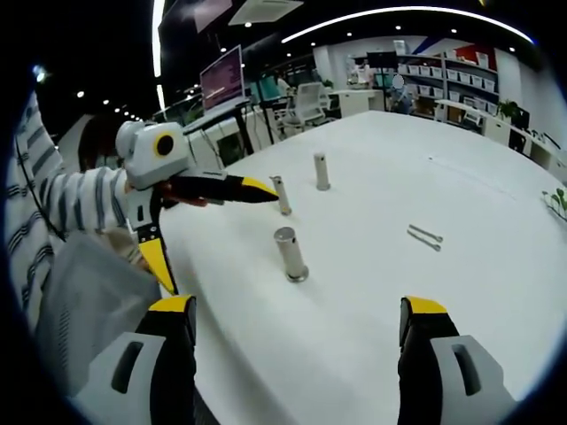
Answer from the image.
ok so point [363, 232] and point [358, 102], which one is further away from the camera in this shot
point [358, 102]

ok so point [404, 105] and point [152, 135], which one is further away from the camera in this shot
point [404, 105]

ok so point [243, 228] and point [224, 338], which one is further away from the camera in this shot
point [243, 228]

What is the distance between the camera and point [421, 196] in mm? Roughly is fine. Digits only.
263

